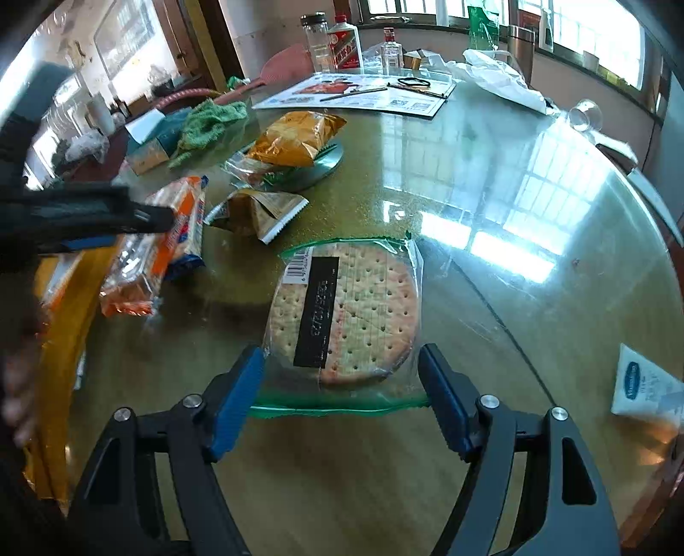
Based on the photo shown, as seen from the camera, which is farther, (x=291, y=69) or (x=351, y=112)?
(x=291, y=69)

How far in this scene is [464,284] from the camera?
16.9 centimetres

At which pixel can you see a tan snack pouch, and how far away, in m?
(257,212), 0.171 m

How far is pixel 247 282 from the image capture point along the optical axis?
7.22 inches

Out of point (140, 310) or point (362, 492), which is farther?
point (140, 310)

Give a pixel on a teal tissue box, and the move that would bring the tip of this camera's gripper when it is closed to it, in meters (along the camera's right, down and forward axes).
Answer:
(152, 143), offset (-0.299, -0.256, 0.166)

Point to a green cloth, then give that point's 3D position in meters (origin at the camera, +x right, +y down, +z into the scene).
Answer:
(205, 124), at (-0.205, -0.241, 0.311)

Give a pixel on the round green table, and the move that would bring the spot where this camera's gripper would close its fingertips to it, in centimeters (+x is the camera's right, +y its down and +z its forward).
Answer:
[492, 205], offset (13.1, -10.2, 6.4)

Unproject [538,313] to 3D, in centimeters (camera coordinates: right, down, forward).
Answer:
(14.1, 2.2, 14.6)

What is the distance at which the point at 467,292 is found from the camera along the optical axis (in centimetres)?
16.5

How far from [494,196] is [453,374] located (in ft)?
0.606

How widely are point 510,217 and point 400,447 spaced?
0.643ft

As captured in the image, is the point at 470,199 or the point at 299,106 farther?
the point at 299,106

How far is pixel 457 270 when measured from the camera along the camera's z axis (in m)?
0.174

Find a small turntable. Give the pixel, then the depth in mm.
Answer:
[329,165], 228 mm

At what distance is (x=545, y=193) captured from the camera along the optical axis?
195mm

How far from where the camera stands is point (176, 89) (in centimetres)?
95.9

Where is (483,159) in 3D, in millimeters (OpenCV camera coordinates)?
(152, -129, 226)

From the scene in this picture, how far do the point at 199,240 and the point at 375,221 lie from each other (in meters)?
0.137

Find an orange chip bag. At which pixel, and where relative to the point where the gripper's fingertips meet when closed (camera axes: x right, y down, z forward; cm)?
(295, 137), offset (-3.7, -15.3, 5.7)

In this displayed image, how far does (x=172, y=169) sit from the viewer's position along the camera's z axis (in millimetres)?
312

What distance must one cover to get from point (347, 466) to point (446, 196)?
21.1 centimetres

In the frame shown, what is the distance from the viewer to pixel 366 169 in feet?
0.753
